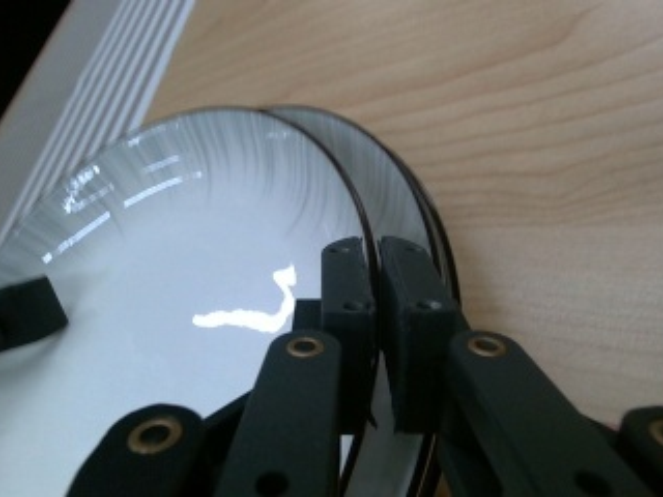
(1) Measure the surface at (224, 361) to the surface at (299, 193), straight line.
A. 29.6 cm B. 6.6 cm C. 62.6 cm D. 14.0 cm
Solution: B
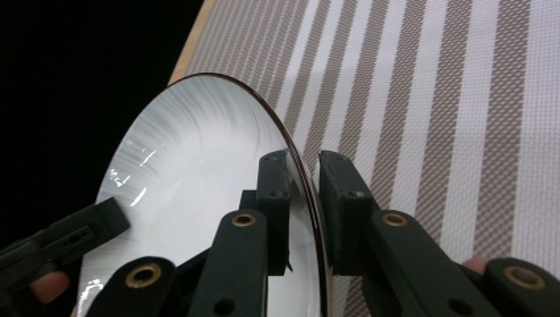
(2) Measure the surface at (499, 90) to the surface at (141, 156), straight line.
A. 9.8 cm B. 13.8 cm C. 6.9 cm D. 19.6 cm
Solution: D
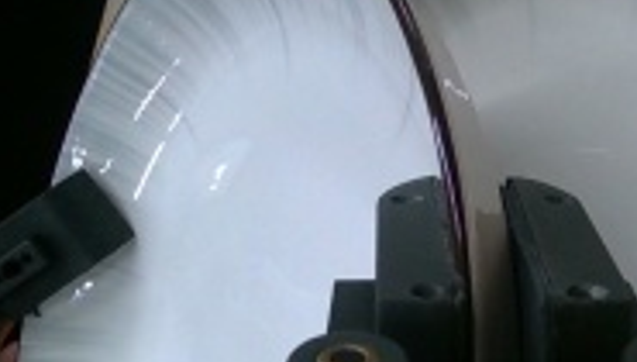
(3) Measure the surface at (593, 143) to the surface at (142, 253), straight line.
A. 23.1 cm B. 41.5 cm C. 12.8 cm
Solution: C
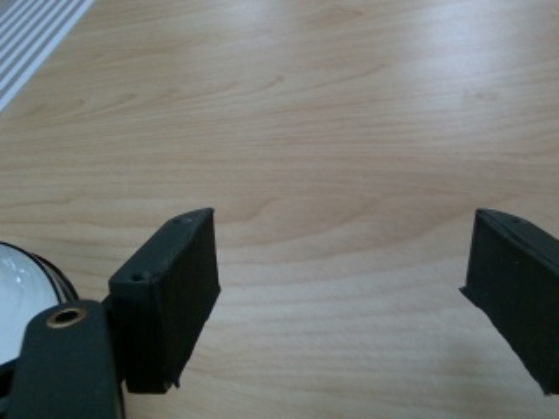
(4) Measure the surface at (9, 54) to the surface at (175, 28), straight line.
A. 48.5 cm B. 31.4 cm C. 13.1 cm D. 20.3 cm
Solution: D
